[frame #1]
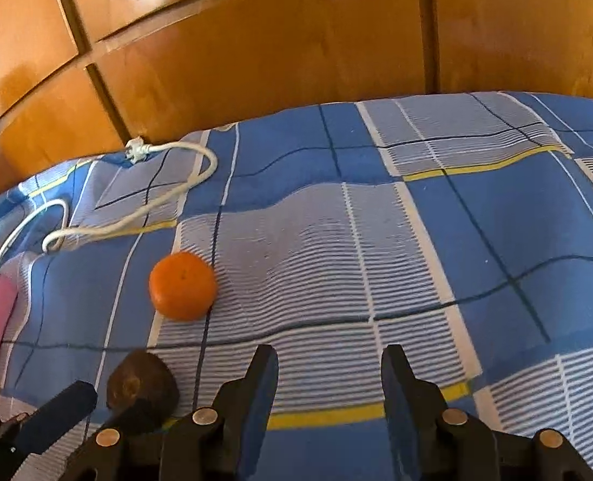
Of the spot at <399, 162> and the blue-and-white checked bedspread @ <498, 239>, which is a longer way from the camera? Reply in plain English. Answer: The spot at <399, 162> lies farther out.
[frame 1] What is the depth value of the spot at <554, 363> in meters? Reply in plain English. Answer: The depth is 0.105 meters.
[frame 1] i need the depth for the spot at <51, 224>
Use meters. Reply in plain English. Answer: 0.328 meters, roughly.
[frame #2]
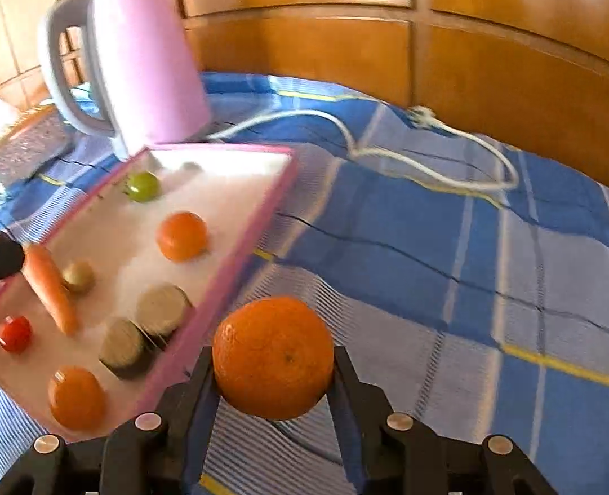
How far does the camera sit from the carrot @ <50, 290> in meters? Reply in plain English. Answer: It's roughly 0.202 meters from the lens.
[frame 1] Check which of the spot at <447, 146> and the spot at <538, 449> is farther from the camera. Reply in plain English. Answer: Probably the spot at <447, 146>.
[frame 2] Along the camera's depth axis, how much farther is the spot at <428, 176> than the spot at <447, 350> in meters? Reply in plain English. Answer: My estimate is 0.120 meters.
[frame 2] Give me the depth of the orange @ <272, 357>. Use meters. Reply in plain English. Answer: I'd say 0.093 meters.
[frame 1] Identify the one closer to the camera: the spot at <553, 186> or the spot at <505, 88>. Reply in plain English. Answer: The spot at <553, 186> is in front.
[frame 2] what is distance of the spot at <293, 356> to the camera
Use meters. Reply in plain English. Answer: That's 0.094 meters.
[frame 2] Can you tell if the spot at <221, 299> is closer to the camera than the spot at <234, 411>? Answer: no
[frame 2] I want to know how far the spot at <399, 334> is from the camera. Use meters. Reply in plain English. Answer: Estimated at 0.206 meters.
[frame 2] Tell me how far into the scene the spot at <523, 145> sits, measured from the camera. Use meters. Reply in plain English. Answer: Depth: 0.391 meters.
